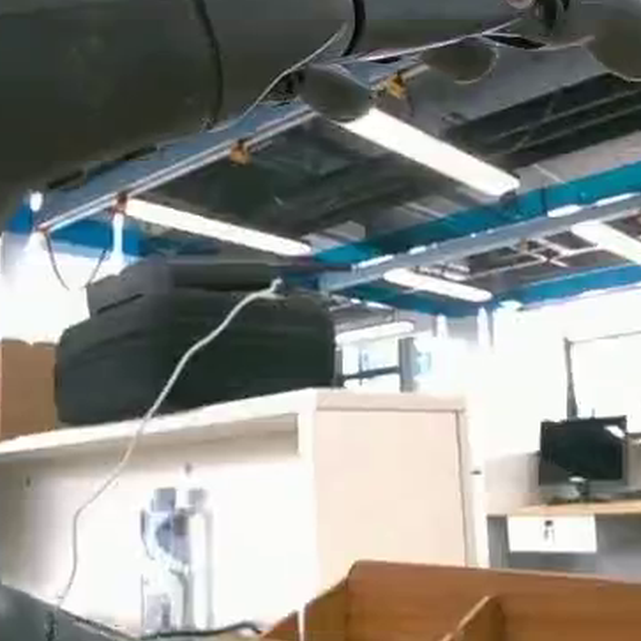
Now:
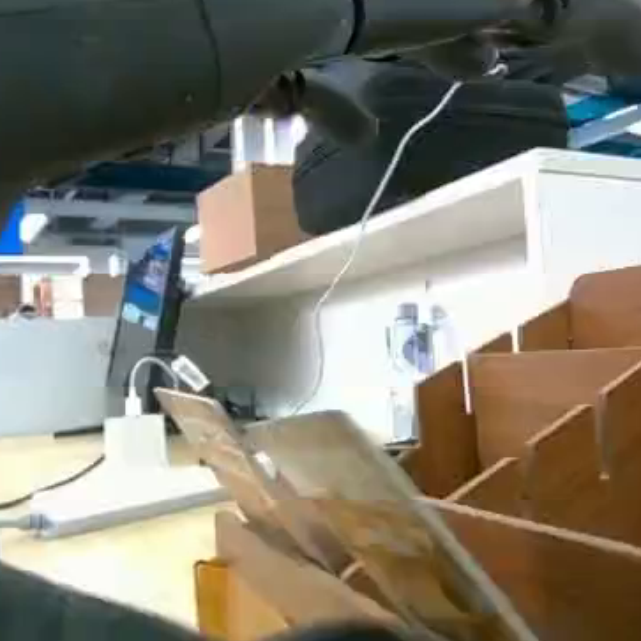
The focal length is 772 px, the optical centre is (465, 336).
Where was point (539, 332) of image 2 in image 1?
[321, 611]
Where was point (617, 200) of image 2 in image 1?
[379, 429]
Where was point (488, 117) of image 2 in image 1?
[266, 337]
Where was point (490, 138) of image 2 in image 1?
[266, 358]
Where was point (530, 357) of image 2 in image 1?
out of view
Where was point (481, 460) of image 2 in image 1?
out of view
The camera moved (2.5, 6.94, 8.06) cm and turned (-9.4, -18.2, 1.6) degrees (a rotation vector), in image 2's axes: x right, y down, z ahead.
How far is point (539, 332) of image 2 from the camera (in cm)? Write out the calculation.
Match in image 1: (321, 611)
Lens distortion: small
With the camera's turn undone = (321, 611) rotated by (9.4, 18.2, -1.6) degrees = (575, 473)
Shift in y = 473 - 332 = 141 px
Pixels from centre = 473 - 336 = 137 px
Depth = (focal length * move down - pixels from centre * move ahead) / shift = (772 * 6.94 - 137 * 8.06) / 141 = (5357.68 - 1104.22) / 141 = 4253.46 / 141 = 30.2 cm
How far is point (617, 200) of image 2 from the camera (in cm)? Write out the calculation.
Match in image 1: (379, 429)
Lens distortion: small
With the camera's turn undone = (379, 429) rotated by (9.4, 18.2, -1.6) degrees = (628, 300)
Shift in y = 300 - 200 = 100 px
Pixels from centre = 300 - 336 = -36 px
Depth = (focal length * move down - pixels from centre * move ahead) / shift = (772 * 6.94 - (-36) * 8.06) / 100 = (5357.68 - (-290.16)) / 100 = 5647.84 / 100 = 56.5 cm
